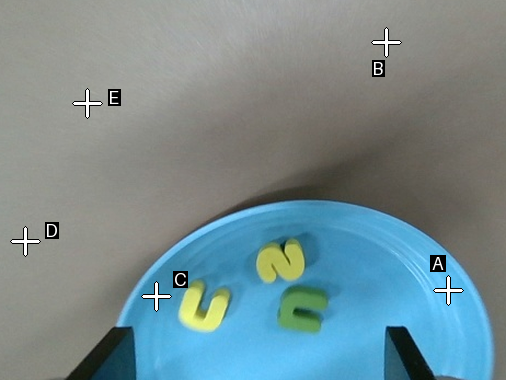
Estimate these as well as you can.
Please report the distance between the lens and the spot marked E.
210 mm
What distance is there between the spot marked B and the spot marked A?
131 mm
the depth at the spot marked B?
195 mm
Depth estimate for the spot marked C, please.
224 mm
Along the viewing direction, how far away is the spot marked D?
233 mm
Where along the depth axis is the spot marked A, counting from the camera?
215 mm
